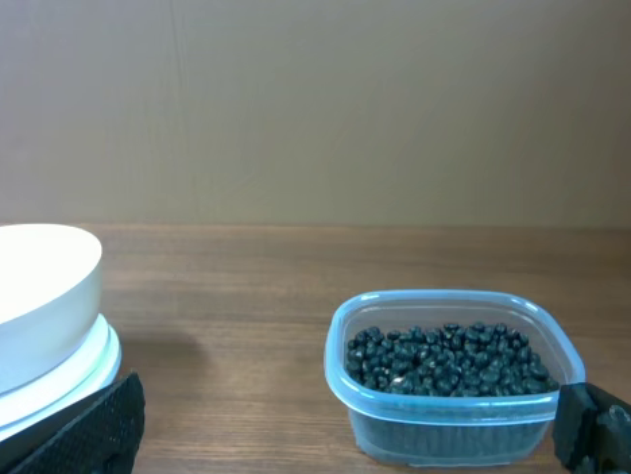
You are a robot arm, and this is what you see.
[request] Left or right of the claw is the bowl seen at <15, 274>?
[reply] left
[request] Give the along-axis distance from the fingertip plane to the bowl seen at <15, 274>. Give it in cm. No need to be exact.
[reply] around 25 centimetres
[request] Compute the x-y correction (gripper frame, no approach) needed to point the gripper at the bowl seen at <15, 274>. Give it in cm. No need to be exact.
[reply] left by 29 centimetres, down by 11 centimetres
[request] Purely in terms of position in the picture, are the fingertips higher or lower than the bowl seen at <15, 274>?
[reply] lower
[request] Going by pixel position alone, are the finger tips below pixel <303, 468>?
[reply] no
